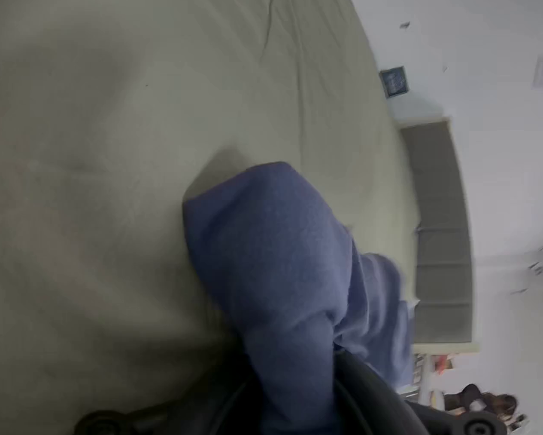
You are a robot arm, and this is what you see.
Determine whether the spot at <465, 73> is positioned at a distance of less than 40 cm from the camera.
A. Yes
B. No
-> B
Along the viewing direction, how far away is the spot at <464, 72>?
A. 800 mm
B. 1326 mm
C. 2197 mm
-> A
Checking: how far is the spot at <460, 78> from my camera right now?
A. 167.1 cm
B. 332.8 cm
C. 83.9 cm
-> C
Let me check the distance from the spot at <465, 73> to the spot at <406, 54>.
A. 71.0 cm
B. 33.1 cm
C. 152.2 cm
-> B
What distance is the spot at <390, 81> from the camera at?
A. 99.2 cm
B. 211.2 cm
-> A
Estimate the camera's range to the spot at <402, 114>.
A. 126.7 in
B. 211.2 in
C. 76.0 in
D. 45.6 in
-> D
